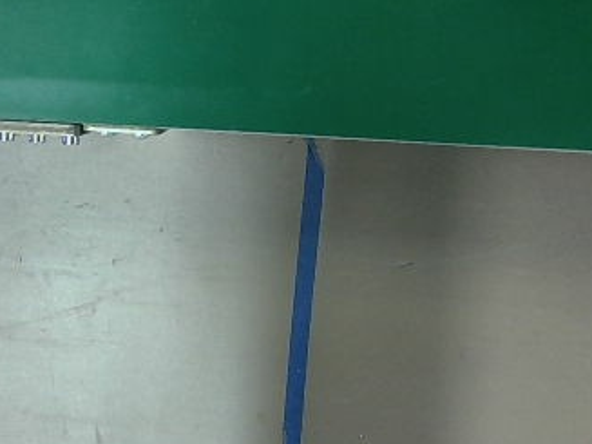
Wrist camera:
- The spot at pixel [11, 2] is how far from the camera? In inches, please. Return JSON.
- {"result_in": 13.6}
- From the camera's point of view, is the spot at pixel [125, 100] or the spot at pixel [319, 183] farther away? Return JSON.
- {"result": "spot at pixel [319, 183]"}
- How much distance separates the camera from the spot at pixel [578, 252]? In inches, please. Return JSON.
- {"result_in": 17.7}
